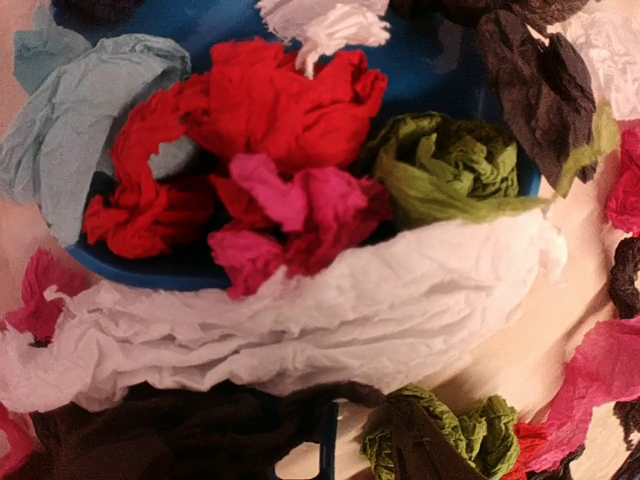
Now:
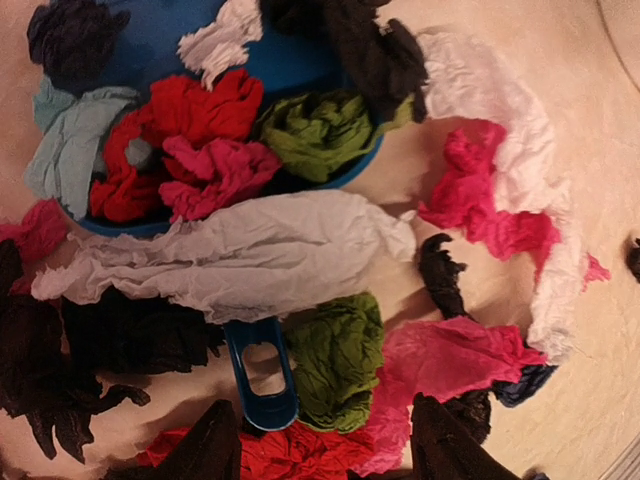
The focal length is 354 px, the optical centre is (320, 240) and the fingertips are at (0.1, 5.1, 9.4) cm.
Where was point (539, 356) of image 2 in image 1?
out of view
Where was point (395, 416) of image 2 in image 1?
[581, 416]
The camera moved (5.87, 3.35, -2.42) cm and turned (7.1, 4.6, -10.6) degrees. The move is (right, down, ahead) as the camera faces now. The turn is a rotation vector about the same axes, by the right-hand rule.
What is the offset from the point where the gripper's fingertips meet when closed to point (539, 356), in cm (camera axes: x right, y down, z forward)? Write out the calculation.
Match in image 1: out of view, so can't triangulate
Depth ~ 12.4 cm
Right of the camera ~ 9.2 cm
Down from the camera ~ 4.9 cm
From the fingertips = (right, down, depth) - fingertips = (9.2, 4.9, 12.4) - (0.1, 5.1, 9.4) = (9.1, -0.2, 3.0) cm
If I closed now, would that point be between the fingertips? no
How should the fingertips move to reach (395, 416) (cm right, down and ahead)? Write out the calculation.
Match in image 1: (581, 416)
Lens distortion: too large to triangulate
Depth ~ 12.9 cm
Right of the camera ~ 3.0 cm
Down from the camera ~ 7.1 cm
From the fingertips = (right, down, depth) - fingertips = (3.0, 7.1, 12.9) - (0.1, 5.1, 9.4) = (2.9, 2.0, 3.5) cm
If I closed now, would that point be between the fingertips? no
